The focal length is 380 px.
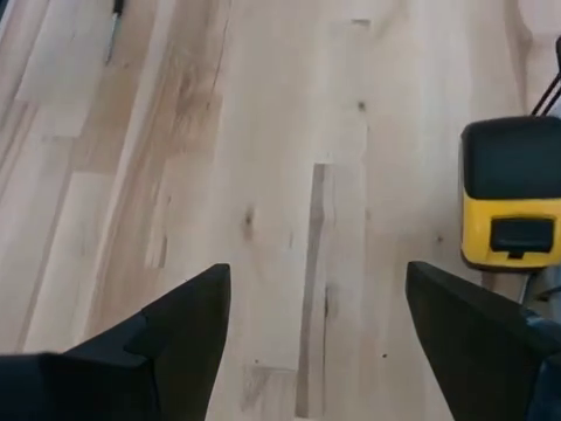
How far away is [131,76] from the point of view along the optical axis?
1.231ft

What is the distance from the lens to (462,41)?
345 millimetres

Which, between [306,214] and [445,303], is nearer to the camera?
[445,303]

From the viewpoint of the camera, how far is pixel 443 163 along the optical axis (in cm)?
31.0

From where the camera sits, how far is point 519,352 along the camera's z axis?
6.1 cm

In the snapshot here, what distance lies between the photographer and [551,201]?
16.3 cm

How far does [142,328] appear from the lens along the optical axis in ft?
0.215

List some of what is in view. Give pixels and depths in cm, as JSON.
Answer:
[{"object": "yellow tape measure", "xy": [520, 192], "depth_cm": 16.8}]

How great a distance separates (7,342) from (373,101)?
0.366 meters

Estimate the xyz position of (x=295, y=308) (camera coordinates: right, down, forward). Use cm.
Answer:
(1.1, 7.4, 28.6)

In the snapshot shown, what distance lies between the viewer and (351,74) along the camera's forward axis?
348 mm

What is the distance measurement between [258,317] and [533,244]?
0.188m

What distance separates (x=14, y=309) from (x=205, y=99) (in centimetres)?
24.3

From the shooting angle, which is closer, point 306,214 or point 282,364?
point 282,364

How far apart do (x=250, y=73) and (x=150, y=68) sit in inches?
4.06

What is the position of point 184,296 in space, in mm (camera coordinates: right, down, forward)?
(-21, 18, 80)

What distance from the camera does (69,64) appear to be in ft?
1.276

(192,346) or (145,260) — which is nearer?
(192,346)
